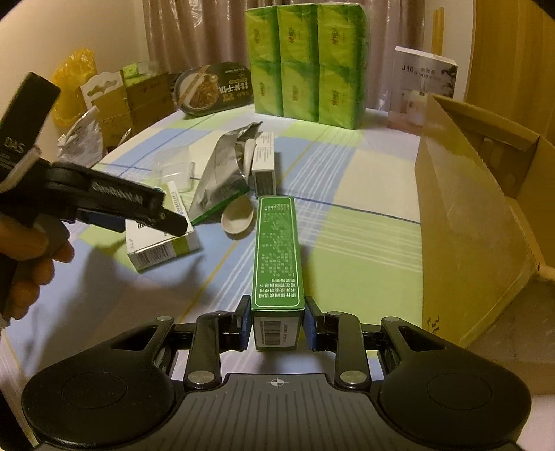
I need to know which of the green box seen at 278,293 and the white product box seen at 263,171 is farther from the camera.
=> white product box
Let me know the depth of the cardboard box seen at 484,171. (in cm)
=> 10.5
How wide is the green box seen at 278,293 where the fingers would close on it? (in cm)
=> 2.5
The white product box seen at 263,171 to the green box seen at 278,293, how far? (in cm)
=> 19.1
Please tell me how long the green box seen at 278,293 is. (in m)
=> 0.098
